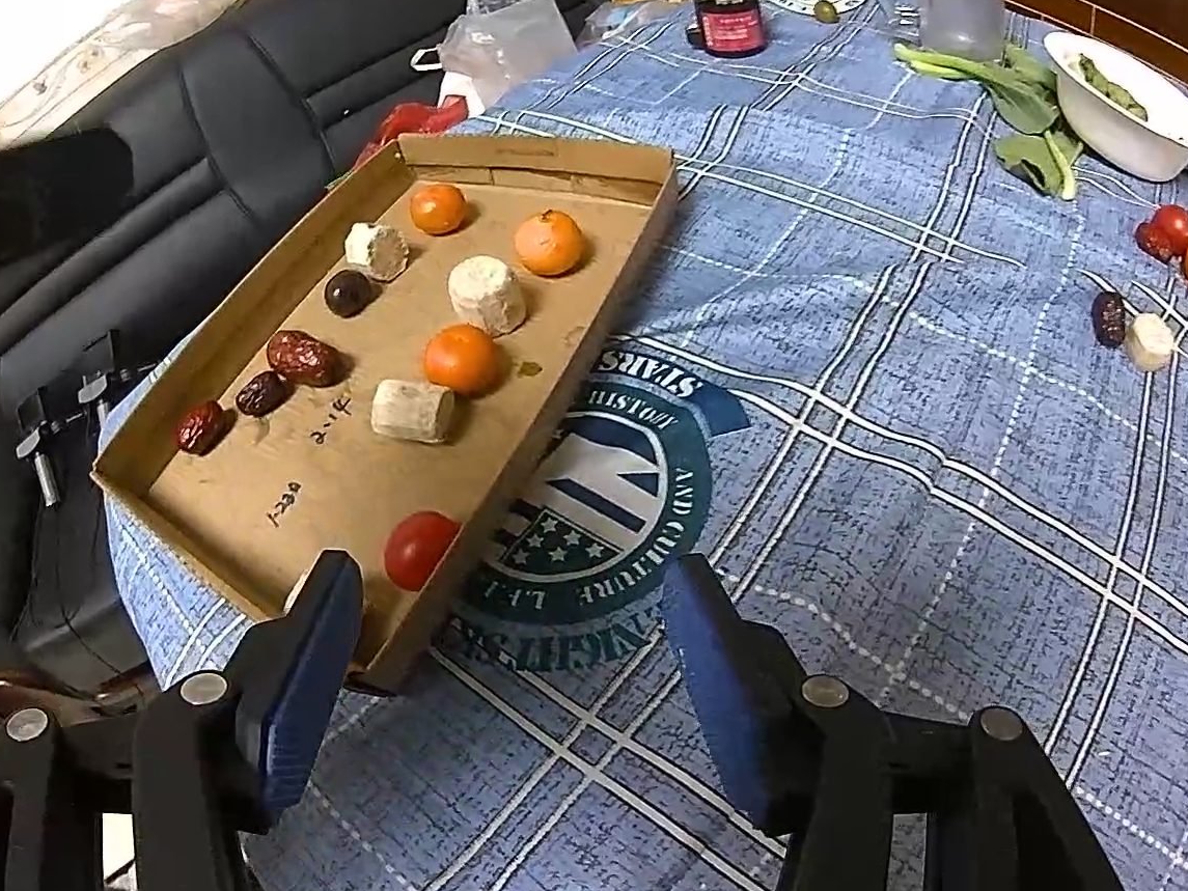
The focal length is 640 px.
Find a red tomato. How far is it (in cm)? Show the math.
Location: (423, 535)
Endpoints: (392, 581), (438, 512)
Size in pixels = √((438 − 392)² + (581 − 512)²) = 83 px
True size ≈ 3.1 cm
Depth = focal length × true size ÷ size in pixels = 640 × 3.1 ÷ 83 = 23.9 cm
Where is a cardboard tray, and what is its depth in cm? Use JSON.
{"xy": [302, 479], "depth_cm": 29.0}
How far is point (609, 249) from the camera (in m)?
0.34
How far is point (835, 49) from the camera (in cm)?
43.2
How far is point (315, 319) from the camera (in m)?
0.36
